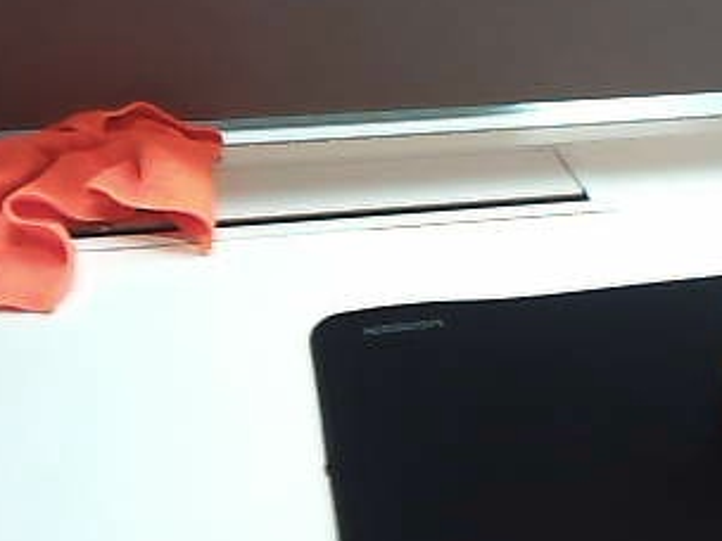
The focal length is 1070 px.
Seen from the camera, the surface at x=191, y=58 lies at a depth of 699 millimetres.
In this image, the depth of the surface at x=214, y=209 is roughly 638 millimetres.
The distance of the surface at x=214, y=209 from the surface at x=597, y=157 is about 243 millimetres.
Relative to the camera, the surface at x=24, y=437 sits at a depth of 445 millimetres.
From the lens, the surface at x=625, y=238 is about 573 millimetres away.
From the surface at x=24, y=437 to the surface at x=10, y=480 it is 26 millimetres.
